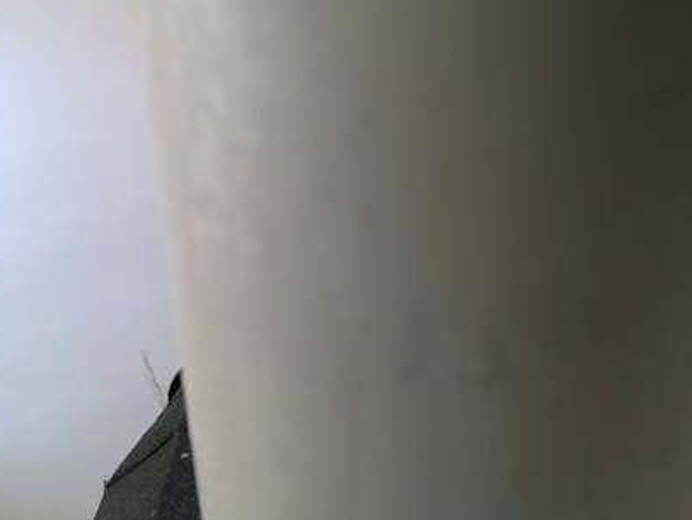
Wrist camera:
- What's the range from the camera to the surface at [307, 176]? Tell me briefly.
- Estimated at 1.8 inches.
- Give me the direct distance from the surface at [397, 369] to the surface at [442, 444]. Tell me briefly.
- Around 0.3 inches, point to point.
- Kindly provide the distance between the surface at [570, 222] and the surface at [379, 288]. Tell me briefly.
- approx 0.5 inches
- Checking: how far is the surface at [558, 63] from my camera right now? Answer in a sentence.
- It's about 1.6 inches away.
